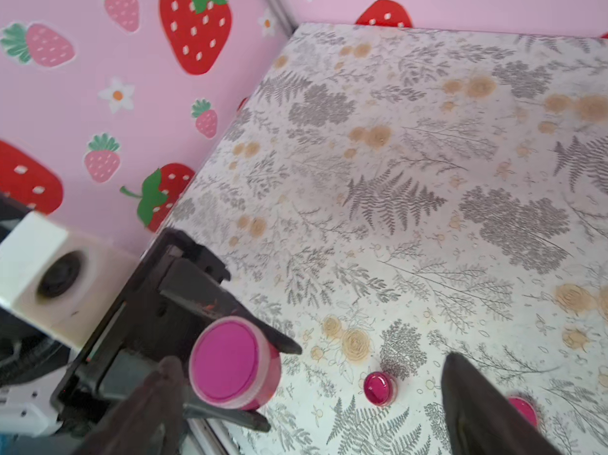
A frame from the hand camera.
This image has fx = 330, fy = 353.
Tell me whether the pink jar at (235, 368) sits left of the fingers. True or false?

True.

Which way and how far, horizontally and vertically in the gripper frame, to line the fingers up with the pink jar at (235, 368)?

Left by 3.2 centimeters, then down by 3.5 centimeters.

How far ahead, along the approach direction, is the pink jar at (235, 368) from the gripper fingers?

Roughly 2.8 centimeters.

